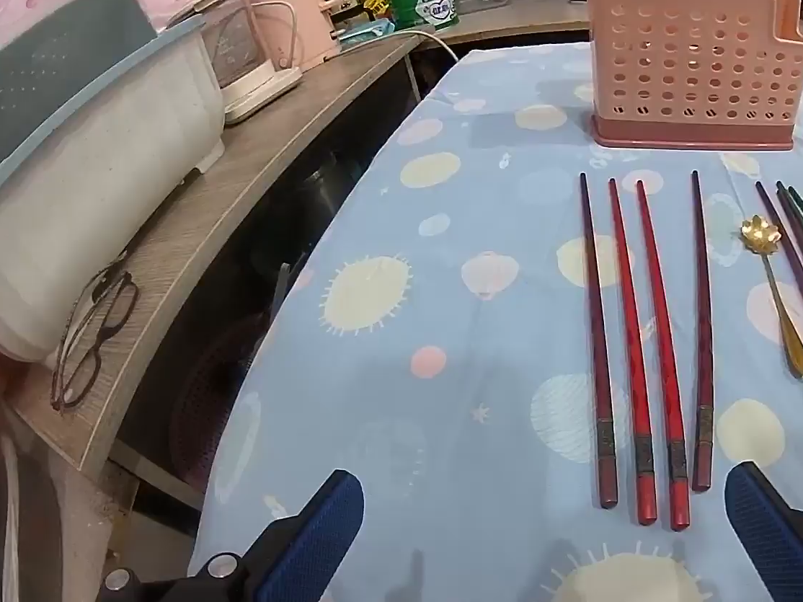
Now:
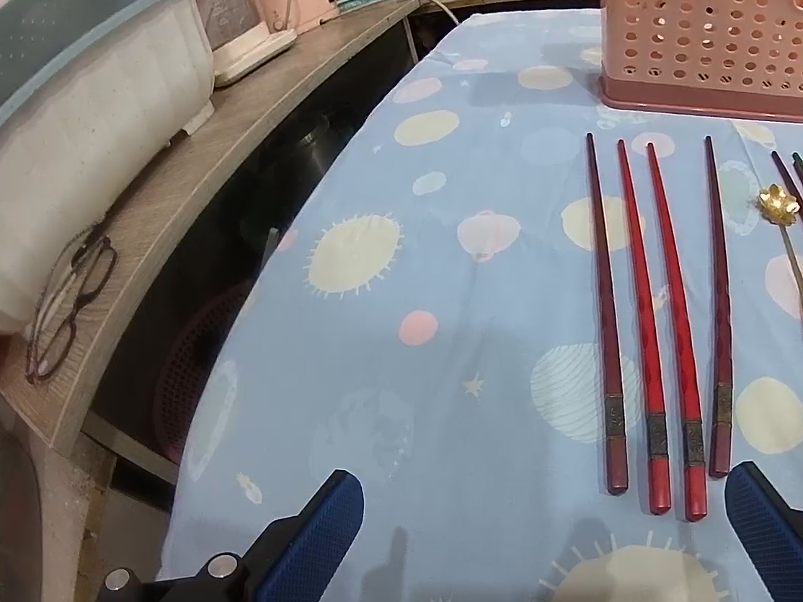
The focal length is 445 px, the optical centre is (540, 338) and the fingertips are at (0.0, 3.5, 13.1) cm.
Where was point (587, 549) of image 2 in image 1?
[581, 556]
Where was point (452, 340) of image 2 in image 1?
[459, 373]
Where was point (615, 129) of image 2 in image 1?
[606, 168]
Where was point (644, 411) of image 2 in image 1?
[633, 433]
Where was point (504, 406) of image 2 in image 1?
[506, 432]
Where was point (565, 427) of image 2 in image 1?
[562, 449]
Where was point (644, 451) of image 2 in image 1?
[633, 469]
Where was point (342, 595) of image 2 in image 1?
out of view
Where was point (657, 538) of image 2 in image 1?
[644, 547]
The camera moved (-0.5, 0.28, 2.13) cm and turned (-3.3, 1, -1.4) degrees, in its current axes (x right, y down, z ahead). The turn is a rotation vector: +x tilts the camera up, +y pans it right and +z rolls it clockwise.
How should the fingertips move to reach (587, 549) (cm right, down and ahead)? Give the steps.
In image 1: (581, 556)
Lens distortion: too large to triangulate
Depth by eye ≈ 14.7 cm
Right of the camera ≈ 1.7 cm
Down from the camera ≈ 7.6 cm
Offset = (right, down, depth) − fingertips = (1.7, 7.6, 14.7) − (0.0, 3.5, 13.1) = (1.7, 4.1, 1.6) cm
Between the fingers? no
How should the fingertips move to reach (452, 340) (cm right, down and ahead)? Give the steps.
In image 1: (459, 373)
Lens distortion: small
Corrected for the turn = (459, 373) rotated by (3.3, -1, 1.4) degrees = (451, 345)
Shift in y = 345 − 340 = 5 px, too small to triangulate
Depth by eye ≈ 20.3 cm
Right of the camera = (x − centre x) × depth / focal length = (452 − 540) × 20.3 / 445 = -4.0 cm
Down from the camera = (y − centre y) × depth / focal length = (340 − 338) × 20.3 / 445 = 0.1 cm
Offset = (right, down, depth) − fingertips = (-4.0, 0.1, 20.3) − (0.0, 3.5, 13.1) = (-4.0, -3.4, 7.2) cm
Between the fingers? no
